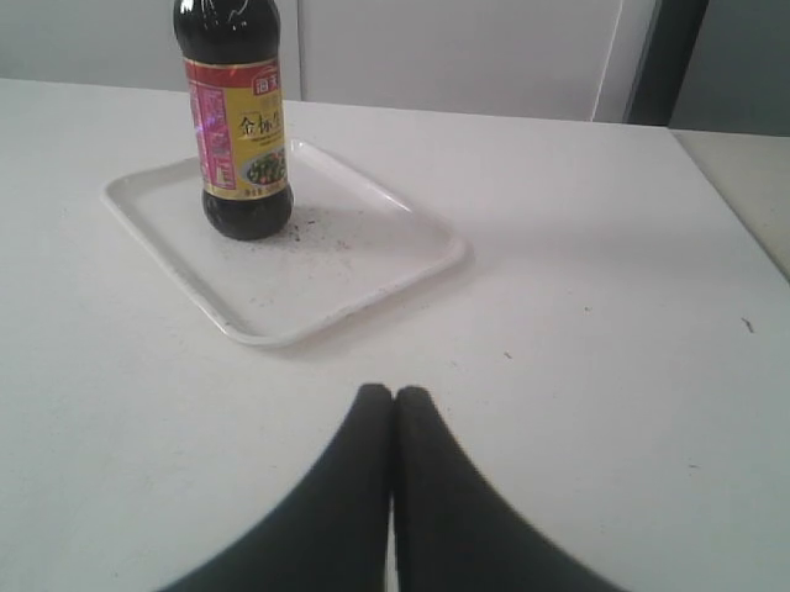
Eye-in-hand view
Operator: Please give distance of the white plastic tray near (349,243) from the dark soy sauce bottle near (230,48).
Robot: 16 centimeters
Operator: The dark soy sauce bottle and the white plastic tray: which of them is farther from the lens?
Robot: The white plastic tray
